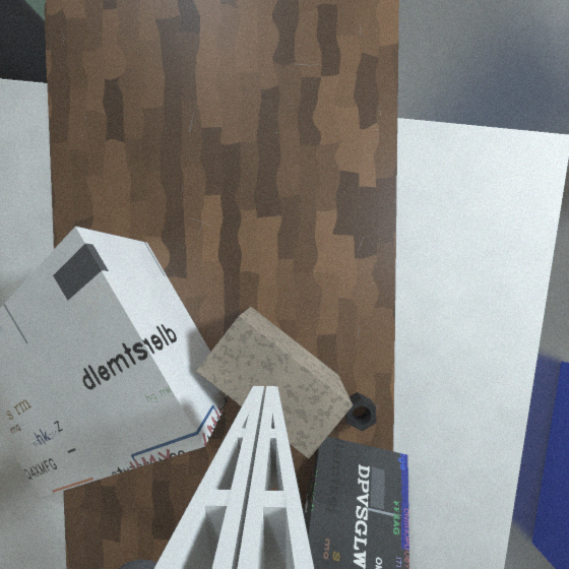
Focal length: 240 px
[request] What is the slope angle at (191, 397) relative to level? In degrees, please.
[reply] 90
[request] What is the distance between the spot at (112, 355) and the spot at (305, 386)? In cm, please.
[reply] 10.2
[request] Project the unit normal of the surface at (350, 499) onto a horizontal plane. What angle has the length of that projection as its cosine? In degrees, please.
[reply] 62
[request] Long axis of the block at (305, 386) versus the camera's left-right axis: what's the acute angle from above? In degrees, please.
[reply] 38
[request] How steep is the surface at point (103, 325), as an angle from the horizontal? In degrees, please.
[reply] 19
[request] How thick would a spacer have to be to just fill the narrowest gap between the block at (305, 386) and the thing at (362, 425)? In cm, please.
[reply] 1.4
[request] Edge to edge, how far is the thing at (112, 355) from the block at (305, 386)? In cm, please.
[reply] 0.6
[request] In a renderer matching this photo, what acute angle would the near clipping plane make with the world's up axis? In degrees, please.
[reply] 87
